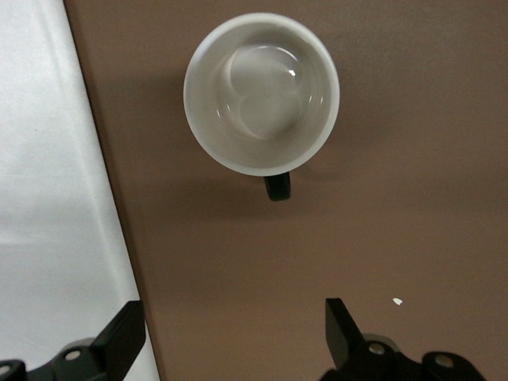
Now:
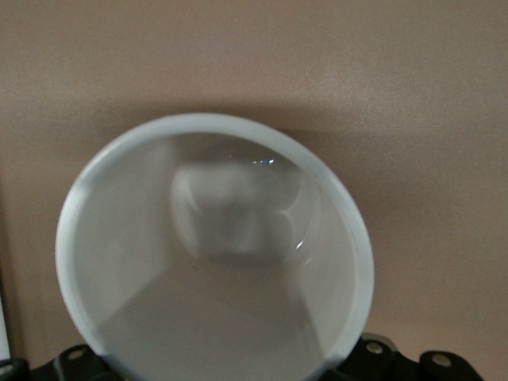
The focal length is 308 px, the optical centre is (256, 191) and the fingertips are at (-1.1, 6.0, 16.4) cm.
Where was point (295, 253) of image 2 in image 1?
[303, 116]
